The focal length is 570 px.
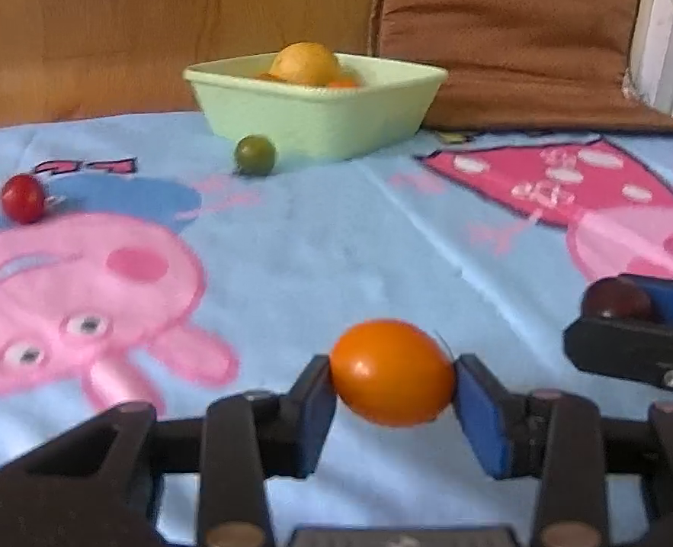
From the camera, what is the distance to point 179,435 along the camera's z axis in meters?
0.10

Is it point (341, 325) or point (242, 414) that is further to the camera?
point (341, 325)

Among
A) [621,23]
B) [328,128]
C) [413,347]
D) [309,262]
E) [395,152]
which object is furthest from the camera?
[621,23]

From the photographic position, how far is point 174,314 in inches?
9.30

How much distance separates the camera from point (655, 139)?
50.3cm

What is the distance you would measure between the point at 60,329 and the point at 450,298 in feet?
0.57

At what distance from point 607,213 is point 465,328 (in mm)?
172

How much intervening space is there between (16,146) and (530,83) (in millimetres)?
550

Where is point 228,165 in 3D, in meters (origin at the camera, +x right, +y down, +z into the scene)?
(-0.074, -0.072, 0.378)

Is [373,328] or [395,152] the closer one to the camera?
[373,328]

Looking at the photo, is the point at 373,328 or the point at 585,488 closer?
the point at 585,488

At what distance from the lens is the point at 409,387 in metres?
0.14

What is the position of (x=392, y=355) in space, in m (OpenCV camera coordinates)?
(0.014, 0.020, 0.140)

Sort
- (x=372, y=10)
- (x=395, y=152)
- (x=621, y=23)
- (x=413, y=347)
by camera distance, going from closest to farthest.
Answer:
(x=413, y=347) < (x=395, y=152) < (x=372, y=10) < (x=621, y=23)

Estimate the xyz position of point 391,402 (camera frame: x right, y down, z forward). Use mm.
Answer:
(13, 32, 138)

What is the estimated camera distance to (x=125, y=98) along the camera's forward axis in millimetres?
509

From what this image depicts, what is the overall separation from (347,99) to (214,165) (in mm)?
102

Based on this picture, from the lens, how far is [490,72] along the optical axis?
0.61 m

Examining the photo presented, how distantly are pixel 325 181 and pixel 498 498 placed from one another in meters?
0.24

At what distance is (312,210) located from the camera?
1.069 feet

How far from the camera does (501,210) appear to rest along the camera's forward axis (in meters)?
0.34

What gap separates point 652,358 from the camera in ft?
0.46

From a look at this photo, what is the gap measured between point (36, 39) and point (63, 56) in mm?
34
